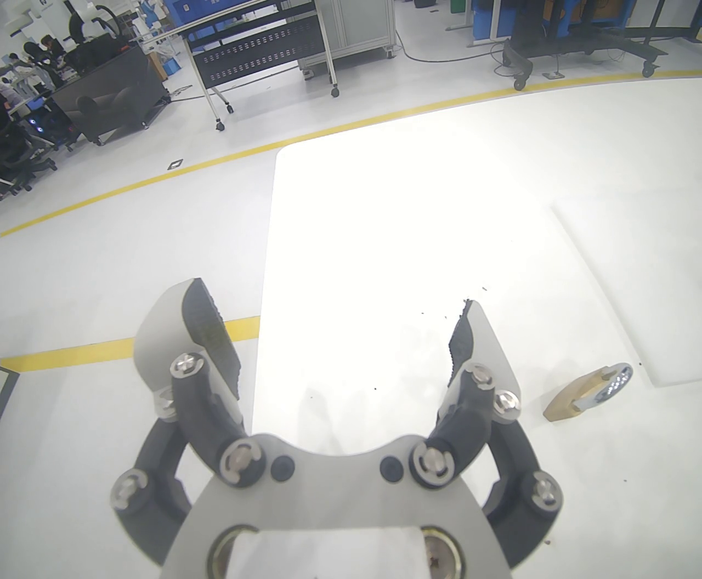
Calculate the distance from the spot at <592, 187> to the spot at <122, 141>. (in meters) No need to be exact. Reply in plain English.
The distance is about 4.5 m.
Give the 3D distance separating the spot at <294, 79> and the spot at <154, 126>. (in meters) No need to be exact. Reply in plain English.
It comes to 1.9 m.
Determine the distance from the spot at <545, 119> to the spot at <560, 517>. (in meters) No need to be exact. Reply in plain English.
About 0.5 m apart.
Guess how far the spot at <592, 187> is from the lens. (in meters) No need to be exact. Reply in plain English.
About 0.3 m.
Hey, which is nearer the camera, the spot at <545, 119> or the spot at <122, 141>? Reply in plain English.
The spot at <545, 119> sits closer.
